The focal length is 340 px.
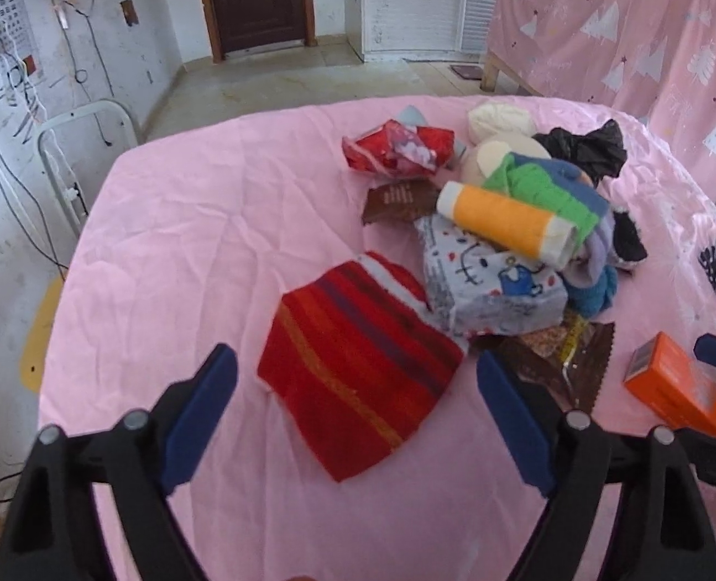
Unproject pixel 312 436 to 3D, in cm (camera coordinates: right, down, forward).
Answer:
(-1.6, 5.1, 11.1)

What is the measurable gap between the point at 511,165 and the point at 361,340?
9.6 cm

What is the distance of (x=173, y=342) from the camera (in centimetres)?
14.1

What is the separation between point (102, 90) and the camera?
104.4 centimetres

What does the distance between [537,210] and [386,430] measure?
0.092 metres

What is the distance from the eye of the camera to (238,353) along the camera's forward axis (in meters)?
0.139

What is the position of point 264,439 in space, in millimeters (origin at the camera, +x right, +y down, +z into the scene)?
(-36, 58, 119)

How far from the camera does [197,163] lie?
0.699ft

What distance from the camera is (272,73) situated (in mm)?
1978

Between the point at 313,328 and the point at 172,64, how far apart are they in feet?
9.347

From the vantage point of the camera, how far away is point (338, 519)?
0.103 m

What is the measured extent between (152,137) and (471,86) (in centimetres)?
204.2

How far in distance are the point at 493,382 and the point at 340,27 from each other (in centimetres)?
309.8

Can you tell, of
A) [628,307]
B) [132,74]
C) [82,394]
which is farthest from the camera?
[132,74]

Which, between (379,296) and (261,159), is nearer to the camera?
(379,296)

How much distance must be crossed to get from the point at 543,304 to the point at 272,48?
120.77 inches

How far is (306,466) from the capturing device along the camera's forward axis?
114 mm

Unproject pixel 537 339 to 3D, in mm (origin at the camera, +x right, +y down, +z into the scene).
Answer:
(72, 21, 123)

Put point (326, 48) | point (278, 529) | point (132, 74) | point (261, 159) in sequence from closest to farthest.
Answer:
1. point (278, 529)
2. point (261, 159)
3. point (132, 74)
4. point (326, 48)

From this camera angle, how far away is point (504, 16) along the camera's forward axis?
132.2cm

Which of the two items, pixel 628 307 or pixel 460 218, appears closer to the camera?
pixel 460 218

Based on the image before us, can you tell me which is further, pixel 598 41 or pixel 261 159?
pixel 598 41

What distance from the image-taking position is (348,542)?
98mm
